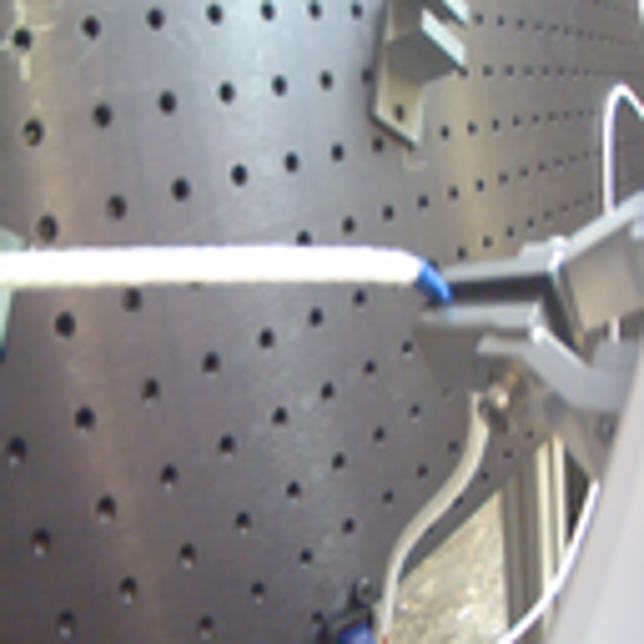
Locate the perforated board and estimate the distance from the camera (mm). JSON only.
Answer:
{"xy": [203, 480], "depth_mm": 190}

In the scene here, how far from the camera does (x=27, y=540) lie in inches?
5.91

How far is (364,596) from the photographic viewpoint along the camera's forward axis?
9.21 inches

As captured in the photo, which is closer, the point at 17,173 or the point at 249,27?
the point at 17,173

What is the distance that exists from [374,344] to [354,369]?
14 mm

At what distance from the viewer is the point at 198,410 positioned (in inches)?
7.43

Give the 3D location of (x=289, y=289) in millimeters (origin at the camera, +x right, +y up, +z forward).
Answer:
(-15, 11, 211)

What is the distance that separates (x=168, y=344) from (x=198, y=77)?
75 millimetres

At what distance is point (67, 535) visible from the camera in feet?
0.521

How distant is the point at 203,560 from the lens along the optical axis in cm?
19.0

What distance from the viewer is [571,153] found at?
1.177ft

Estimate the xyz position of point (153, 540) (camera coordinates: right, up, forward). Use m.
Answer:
(-0.062, -0.058, 0.178)

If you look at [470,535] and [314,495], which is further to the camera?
[470,535]

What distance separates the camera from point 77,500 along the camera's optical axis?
0.161m

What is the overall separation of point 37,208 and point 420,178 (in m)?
0.177

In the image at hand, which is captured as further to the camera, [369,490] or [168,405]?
[369,490]

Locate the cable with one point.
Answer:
[213,274]

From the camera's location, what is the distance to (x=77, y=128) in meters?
0.159
